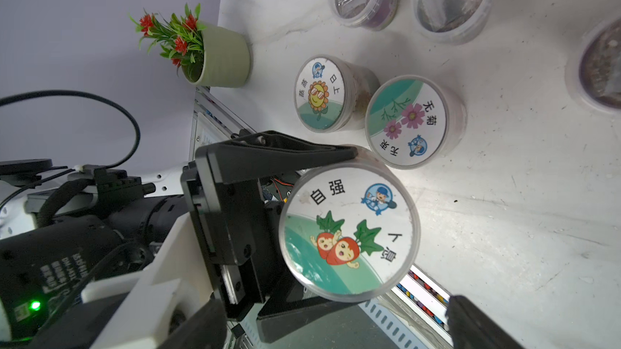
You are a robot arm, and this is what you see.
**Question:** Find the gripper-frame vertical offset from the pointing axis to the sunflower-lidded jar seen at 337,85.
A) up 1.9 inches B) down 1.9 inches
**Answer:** A) up 1.9 inches

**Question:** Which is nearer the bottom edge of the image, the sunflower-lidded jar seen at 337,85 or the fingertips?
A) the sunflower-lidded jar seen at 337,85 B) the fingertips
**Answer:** B) the fingertips

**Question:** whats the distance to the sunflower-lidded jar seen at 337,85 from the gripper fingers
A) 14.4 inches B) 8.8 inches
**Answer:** B) 8.8 inches

